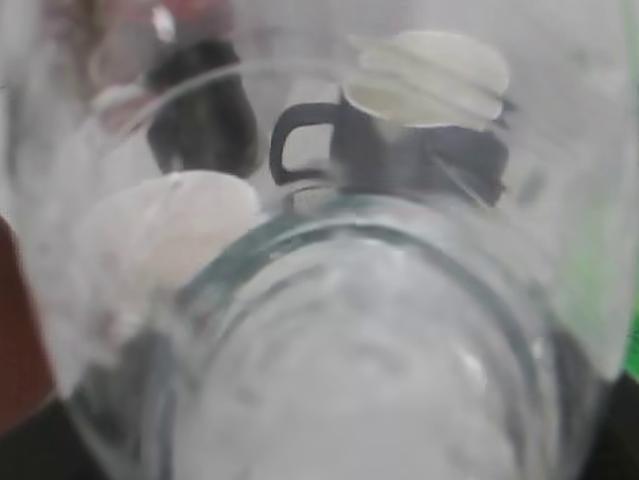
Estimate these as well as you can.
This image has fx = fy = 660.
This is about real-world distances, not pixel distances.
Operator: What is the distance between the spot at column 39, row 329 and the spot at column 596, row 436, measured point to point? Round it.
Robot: 0.25 meters.
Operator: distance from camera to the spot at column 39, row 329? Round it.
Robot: 0.27 meters.
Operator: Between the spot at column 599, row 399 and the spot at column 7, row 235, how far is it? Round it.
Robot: 0.23 meters.
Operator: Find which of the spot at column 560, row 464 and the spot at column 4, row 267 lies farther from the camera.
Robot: The spot at column 4, row 267.
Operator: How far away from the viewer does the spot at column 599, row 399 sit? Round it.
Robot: 0.08 meters.
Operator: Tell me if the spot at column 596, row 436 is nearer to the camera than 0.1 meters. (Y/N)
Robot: Y.
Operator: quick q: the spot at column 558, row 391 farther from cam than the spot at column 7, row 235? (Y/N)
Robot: N.
